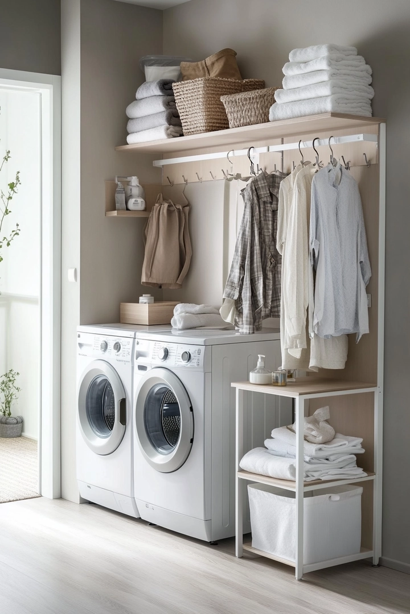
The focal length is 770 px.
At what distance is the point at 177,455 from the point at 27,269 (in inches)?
76.5

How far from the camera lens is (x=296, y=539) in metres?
2.96

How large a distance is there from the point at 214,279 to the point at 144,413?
86cm

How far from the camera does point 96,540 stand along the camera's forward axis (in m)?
3.46

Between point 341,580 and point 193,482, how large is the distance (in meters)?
0.73

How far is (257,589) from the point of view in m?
2.91

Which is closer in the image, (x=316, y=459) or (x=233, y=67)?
(x=316, y=459)

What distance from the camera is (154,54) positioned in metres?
4.26

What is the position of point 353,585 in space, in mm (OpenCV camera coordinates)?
(573, 1079, 2957)

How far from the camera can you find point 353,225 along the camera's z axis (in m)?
3.13

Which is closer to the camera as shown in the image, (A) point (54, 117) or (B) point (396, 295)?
(B) point (396, 295)

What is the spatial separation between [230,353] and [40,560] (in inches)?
46.8

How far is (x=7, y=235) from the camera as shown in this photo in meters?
4.71

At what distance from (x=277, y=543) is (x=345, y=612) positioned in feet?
1.56

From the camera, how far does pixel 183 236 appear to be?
13.7 feet

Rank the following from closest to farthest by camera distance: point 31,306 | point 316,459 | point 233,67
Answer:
point 316,459, point 233,67, point 31,306

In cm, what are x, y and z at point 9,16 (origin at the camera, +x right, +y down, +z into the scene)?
(-101, -150, 396)

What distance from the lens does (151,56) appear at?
4059mm

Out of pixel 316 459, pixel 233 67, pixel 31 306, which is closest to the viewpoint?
pixel 316 459

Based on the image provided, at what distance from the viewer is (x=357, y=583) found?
2.98m

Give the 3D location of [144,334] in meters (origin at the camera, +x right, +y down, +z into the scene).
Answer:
(-0.28, 0.13, 3.60)

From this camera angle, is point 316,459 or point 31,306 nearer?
point 316,459

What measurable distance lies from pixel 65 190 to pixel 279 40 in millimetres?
1370
